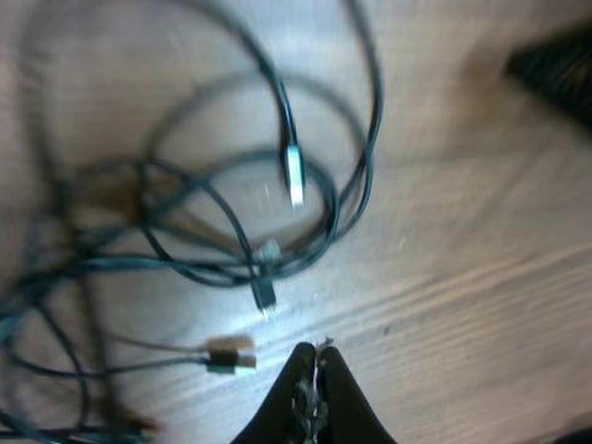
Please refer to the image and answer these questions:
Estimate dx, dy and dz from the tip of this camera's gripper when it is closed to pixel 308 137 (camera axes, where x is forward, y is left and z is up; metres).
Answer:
(0.135, -0.003, 0.082)

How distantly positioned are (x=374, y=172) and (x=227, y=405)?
0.616 ft

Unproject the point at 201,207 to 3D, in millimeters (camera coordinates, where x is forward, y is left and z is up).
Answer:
(232, 53, 8)

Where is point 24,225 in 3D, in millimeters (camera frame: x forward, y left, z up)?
(218, 142, -2)

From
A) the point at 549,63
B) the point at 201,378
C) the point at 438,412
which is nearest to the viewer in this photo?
the point at 549,63

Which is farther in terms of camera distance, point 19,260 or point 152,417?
point 152,417

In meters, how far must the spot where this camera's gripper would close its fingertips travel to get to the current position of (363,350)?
0.205

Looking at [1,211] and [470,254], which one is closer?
[1,211]

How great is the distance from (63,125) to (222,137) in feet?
0.254

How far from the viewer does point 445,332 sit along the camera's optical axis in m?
0.296

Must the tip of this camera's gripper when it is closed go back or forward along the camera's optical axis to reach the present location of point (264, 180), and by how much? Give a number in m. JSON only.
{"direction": "forward", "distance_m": 0.138}

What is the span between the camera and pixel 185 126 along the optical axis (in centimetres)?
21.6

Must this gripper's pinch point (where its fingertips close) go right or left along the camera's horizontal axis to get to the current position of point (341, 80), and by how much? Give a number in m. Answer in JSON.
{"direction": "right", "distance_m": 0.020}

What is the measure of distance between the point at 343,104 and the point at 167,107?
0.312 feet

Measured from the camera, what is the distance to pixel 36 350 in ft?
0.794

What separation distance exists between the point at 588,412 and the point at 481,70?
346 millimetres

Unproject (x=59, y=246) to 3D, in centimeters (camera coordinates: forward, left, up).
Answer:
(22.5, 12.8, -1.3)

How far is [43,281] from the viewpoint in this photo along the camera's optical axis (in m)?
0.230

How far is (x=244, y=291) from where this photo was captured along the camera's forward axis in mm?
254

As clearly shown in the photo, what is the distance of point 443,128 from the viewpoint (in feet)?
0.798

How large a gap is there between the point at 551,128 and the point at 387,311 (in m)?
0.167

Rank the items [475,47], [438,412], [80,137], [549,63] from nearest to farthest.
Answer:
[549,63], [80,137], [475,47], [438,412]

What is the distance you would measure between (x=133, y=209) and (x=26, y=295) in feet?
0.254

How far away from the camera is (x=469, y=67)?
23.3 centimetres

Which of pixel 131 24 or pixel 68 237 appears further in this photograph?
pixel 68 237

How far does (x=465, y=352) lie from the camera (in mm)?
307

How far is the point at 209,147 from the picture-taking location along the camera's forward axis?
0.728 ft
